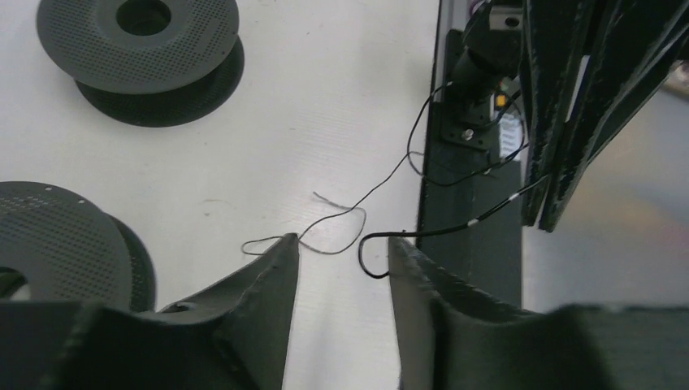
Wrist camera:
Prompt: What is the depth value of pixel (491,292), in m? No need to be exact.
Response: 0.41 m

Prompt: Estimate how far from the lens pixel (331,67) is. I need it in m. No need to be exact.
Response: 0.48 m

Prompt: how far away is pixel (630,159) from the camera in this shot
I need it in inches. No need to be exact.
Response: 21 in

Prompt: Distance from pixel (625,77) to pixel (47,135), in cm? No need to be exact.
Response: 49 cm

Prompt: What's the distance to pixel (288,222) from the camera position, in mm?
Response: 395 mm

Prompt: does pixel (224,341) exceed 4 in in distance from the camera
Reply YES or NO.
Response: NO

